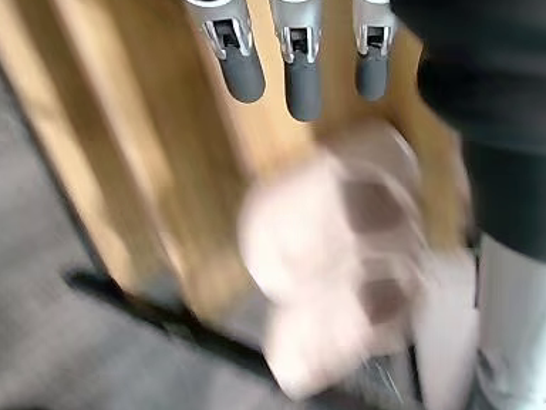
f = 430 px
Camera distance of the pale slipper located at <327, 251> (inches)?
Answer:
13.6
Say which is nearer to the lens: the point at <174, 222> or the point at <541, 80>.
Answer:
point at <541, 80>
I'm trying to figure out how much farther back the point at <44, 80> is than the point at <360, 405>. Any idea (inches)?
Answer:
7.5
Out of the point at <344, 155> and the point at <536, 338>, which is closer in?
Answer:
point at <536, 338>
